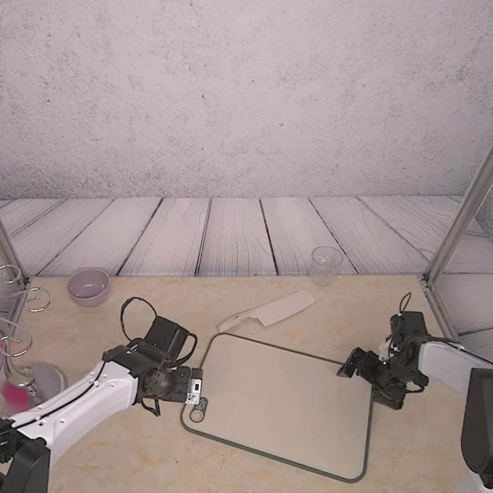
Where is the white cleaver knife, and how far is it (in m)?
(267, 314), 1.151 m
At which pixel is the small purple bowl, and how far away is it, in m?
(87, 286), 1.179 m
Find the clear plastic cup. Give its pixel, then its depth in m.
(326, 259), 1.221 m
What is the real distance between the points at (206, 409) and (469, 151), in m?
0.835
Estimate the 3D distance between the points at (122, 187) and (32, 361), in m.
0.476
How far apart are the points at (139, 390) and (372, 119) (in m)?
0.758
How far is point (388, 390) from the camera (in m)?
0.868
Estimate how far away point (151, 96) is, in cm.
90.0
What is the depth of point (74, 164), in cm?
101.4
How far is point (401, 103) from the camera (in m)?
0.906
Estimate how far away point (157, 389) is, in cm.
68.0
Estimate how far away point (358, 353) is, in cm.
92.9
